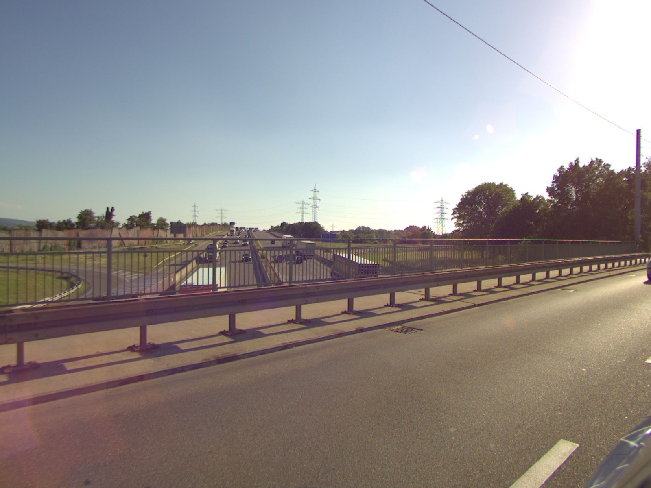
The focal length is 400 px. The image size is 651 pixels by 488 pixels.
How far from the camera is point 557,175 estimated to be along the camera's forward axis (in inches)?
1926

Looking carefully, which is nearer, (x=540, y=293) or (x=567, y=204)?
(x=540, y=293)

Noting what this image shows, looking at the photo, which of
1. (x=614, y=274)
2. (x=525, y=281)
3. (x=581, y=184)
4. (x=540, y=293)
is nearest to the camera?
(x=540, y=293)

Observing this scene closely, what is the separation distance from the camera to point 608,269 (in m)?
18.8

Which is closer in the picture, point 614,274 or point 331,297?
point 331,297

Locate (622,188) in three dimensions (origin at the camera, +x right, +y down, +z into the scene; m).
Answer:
(33.52, -6.09, 46.85)

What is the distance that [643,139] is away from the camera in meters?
42.8

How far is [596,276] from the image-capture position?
51.9ft

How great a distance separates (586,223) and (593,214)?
1.22m

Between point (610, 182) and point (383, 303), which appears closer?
point (383, 303)

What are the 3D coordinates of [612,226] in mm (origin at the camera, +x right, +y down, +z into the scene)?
(30218, -1792, 43753)

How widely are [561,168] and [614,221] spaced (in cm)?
854

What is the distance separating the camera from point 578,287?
42.5 ft

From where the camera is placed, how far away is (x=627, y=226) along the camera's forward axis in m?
44.3

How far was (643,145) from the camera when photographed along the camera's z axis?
1686 inches

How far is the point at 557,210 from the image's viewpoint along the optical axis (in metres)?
47.8

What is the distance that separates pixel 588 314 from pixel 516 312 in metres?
1.31

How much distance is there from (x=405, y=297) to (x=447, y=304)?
113cm

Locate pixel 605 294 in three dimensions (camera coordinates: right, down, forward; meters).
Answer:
(7.66, 1.32, 11.37)

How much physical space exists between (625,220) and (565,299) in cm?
5160

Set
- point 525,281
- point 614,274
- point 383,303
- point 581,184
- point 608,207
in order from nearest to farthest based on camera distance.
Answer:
1. point 383,303
2. point 525,281
3. point 614,274
4. point 608,207
5. point 581,184

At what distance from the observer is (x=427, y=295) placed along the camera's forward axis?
994cm

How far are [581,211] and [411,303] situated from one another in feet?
145
